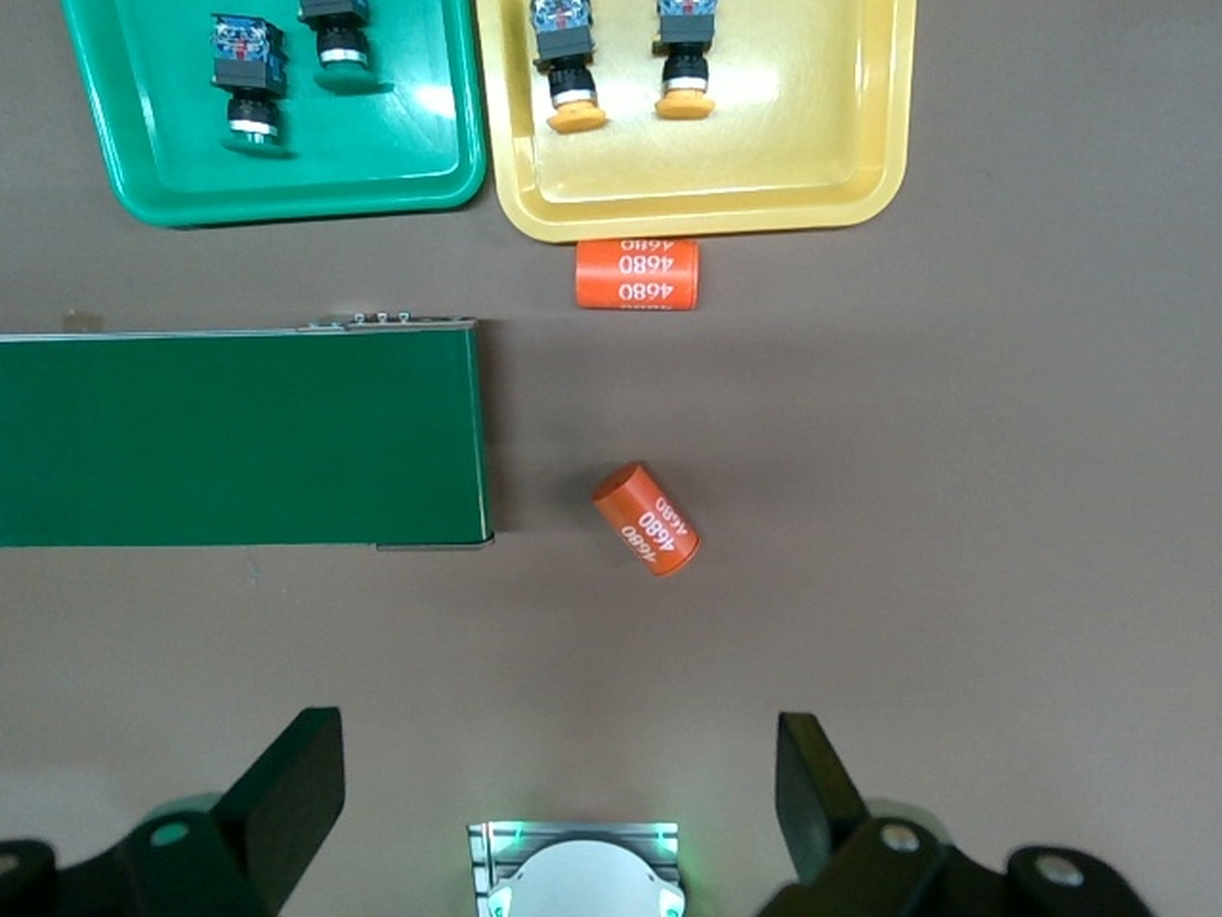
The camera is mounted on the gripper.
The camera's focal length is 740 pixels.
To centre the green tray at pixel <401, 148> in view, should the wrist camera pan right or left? Left
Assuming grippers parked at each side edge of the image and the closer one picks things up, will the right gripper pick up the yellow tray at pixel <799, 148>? Yes
